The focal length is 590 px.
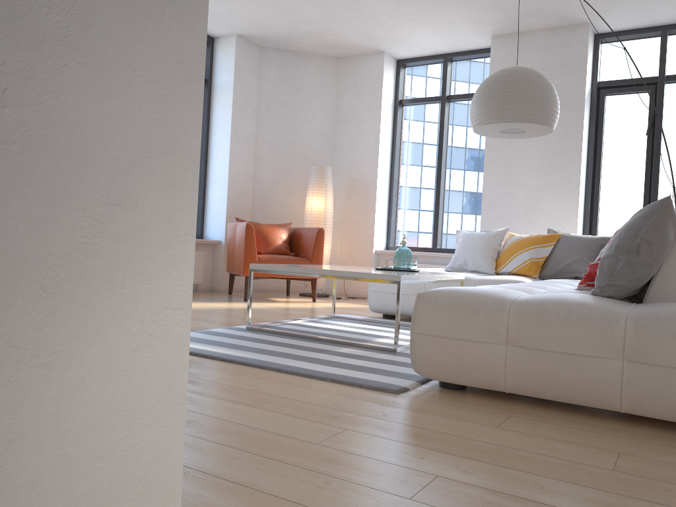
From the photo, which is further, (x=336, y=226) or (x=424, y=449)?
(x=336, y=226)

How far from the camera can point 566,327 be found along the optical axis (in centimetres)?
218

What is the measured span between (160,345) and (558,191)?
586cm

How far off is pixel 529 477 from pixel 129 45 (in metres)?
1.40

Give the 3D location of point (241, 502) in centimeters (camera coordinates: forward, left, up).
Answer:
(129, 21, -55)

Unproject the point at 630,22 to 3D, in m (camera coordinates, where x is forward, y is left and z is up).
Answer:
(5.83, -2.91, 2.30)

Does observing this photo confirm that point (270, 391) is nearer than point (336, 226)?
Yes

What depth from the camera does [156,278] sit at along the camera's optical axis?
75 cm

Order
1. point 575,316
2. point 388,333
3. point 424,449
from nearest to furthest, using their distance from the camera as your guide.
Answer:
point 424,449 < point 575,316 < point 388,333

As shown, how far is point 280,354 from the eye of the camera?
3003 mm

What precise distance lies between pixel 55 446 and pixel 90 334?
125 millimetres

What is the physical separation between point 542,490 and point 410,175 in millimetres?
6130

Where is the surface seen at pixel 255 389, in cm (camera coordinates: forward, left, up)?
(231, 32, -54)

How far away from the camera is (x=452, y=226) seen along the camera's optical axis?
7.07 meters

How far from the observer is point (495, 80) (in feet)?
12.8

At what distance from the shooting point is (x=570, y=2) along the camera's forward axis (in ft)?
18.0

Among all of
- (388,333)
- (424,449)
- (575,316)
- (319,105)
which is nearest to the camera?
(424,449)

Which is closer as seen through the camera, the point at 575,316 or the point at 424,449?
the point at 424,449

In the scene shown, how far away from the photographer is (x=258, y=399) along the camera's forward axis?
216 centimetres

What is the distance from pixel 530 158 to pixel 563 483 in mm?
5128

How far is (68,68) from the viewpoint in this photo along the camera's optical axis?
63cm

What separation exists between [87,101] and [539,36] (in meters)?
6.35

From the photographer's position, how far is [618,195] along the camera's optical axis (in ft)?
20.2
